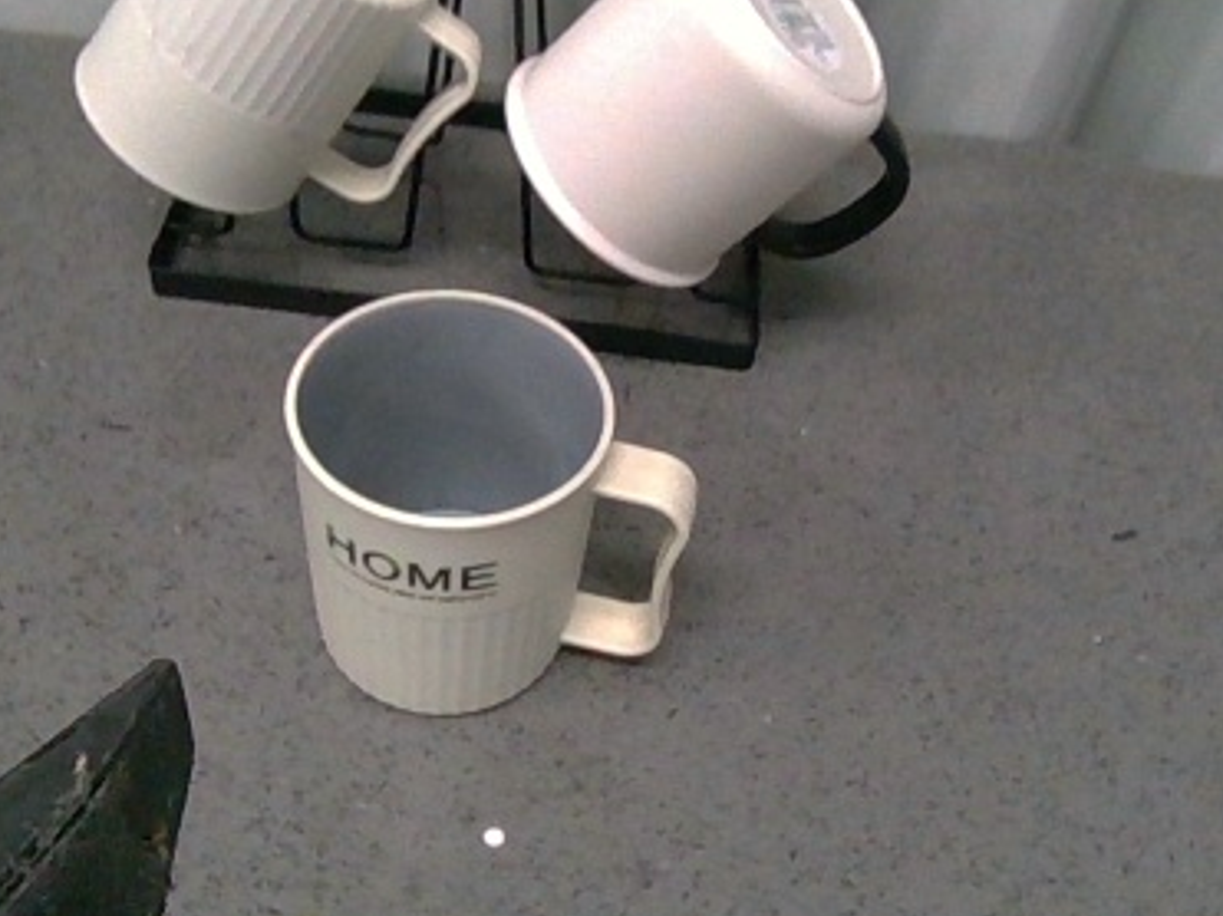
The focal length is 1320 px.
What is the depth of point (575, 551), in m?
0.35
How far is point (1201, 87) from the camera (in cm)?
62.7
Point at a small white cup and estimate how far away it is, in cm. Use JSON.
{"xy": [713, 87], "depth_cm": 37.7}
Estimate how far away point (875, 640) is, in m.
0.41
